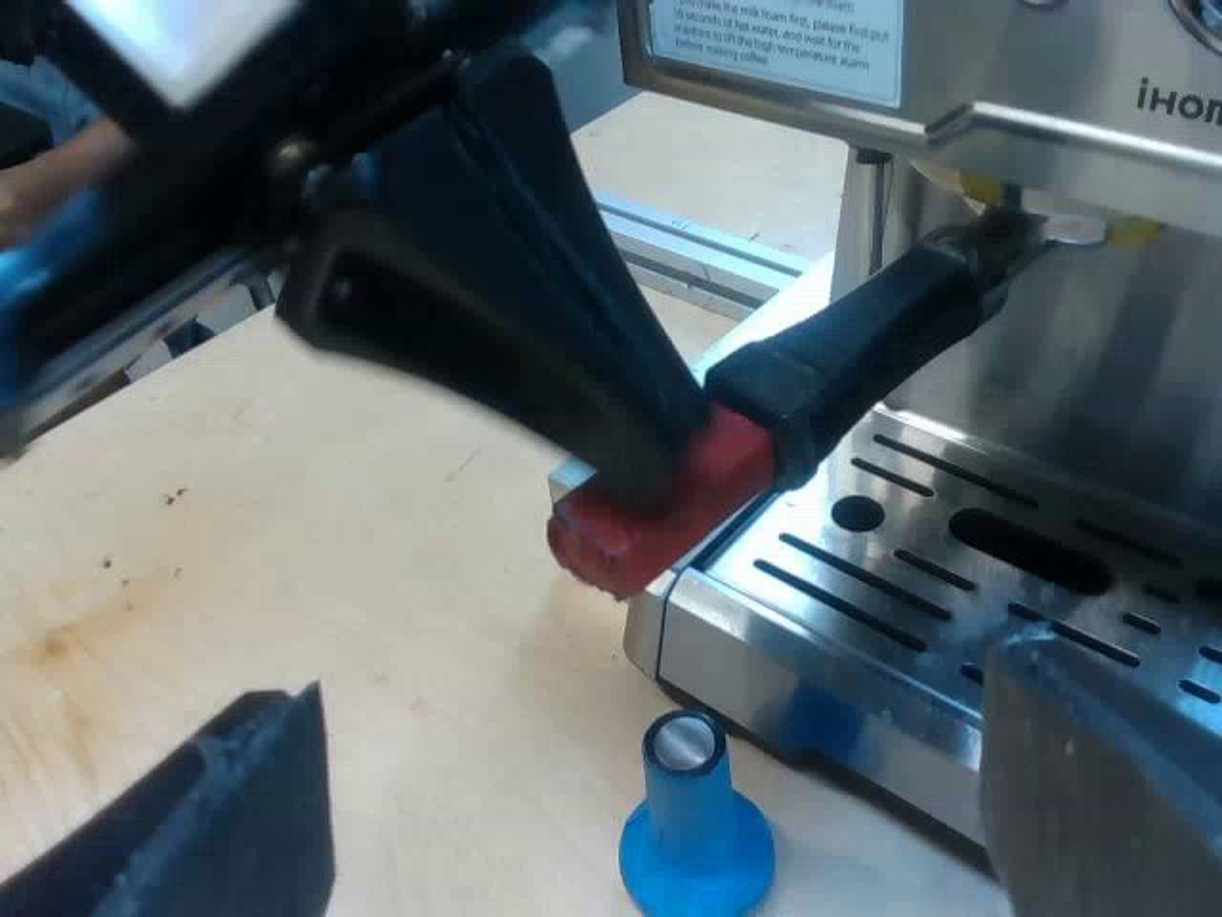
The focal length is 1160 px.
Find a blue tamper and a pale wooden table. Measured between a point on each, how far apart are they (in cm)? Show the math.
Blue tamper: pixel (692, 822), depth ≈ 34.7 cm
Pale wooden table: pixel (287, 556), depth ≈ 51.8 cm
Gap across the image ≈ 18.3 cm
Depth gap = 51.8 − 34.7 = 17.1 cm
Total distance = √(gap across the image² + depth gap²) = √(18.3² + 17.1²) = 25.0 cm
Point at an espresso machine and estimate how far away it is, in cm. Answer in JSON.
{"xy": [1091, 306], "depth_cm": 37.8}
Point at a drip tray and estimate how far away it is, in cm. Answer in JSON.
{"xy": [955, 572], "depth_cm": 39.4}
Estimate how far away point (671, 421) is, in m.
0.226
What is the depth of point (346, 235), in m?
0.205
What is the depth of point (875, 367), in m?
0.257
